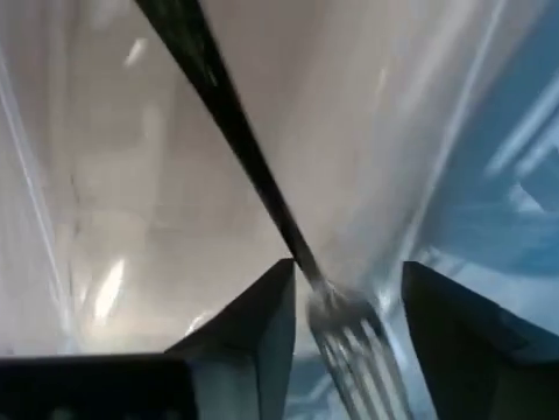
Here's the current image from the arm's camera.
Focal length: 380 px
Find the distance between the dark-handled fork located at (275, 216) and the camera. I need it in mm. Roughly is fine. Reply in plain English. The dark-handled fork located at (275, 216) appears at a camera distance of 143 mm.
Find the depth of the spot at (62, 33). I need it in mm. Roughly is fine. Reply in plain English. The depth of the spot at (62, 33) is 93 mm.
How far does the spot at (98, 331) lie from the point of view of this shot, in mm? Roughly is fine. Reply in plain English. The camera is separated from the spot at (98, 331) by 170 mm.
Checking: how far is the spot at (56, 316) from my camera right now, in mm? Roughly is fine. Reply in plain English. The depth of the spot at (56, 316) is 159 mm.
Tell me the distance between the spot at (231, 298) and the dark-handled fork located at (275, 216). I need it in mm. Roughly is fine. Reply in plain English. The Euclidean distance from the spot at (231, 298) to the dark-handled fork located at (275, 216) measures 50 mm.
